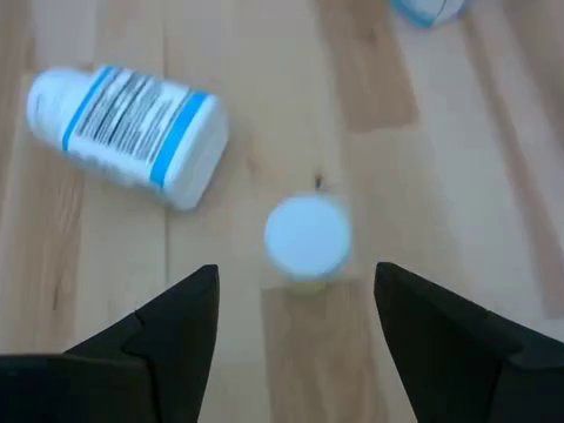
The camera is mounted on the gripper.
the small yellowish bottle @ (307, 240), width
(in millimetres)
26 millimetres
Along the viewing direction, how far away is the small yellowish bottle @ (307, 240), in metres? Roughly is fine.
0.11 metres
